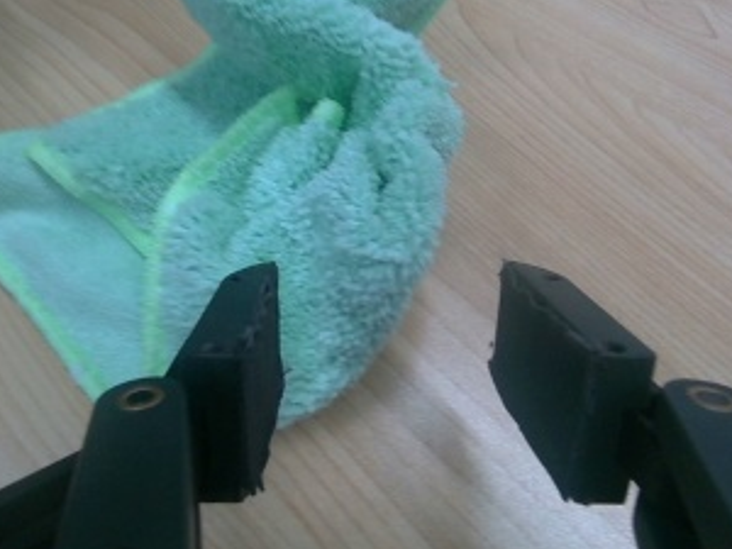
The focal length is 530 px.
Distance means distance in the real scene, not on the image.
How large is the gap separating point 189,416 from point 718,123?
204 mm

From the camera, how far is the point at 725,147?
0.184 meters

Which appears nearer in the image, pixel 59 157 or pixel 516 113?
pixel 59 157

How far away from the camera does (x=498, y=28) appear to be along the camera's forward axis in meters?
0.218

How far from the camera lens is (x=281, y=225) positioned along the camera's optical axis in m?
0.148

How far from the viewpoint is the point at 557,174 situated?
0.597 ft

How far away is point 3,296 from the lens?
0.169 meters

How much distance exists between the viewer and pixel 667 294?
16.0cm

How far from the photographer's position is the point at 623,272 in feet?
0.537

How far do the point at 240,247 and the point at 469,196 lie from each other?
0.079 metres

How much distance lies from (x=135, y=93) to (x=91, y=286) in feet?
0.257

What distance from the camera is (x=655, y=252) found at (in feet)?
0.546

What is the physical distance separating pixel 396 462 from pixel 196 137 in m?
0.126

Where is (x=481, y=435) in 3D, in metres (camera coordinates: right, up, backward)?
(0.031, -0.043, -0.143)

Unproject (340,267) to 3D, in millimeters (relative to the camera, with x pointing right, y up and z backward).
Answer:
(-7, 2, -133)

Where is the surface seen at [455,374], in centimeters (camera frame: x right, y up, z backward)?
(2.5, -2.8, -15.1)

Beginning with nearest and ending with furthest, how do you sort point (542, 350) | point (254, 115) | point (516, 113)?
point (542, 350), point (254, 115), point (516, 113)

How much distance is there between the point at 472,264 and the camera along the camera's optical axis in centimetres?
16.7

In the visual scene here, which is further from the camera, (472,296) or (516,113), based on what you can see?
(516,113)

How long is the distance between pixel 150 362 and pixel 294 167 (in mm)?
71

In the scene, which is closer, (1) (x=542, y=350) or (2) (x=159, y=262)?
(1) (x=542, y=350)

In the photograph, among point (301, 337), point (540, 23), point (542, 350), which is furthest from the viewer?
point (540, 23)

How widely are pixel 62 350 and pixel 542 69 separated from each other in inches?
7.71
